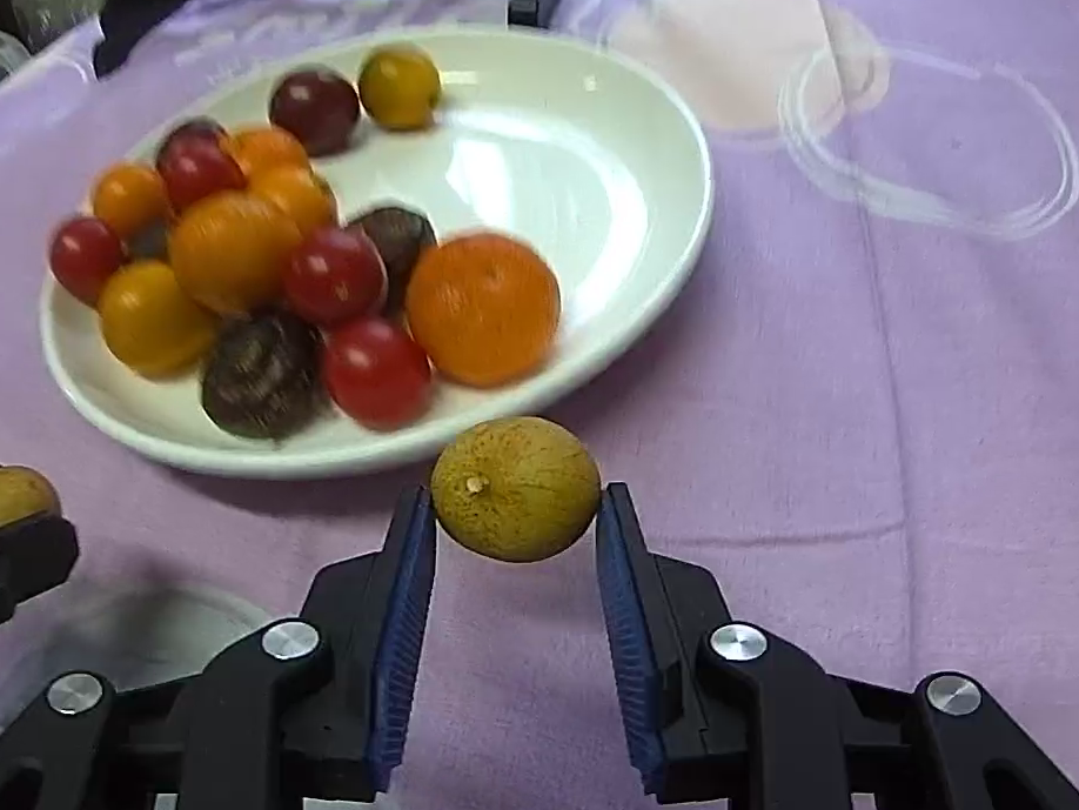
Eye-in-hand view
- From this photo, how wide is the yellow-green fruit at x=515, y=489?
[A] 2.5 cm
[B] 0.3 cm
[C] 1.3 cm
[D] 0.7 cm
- [A]
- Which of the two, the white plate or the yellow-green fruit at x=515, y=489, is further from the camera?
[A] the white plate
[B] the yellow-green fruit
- [A]
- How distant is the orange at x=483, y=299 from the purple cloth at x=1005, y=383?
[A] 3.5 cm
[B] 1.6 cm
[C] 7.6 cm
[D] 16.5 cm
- [D]
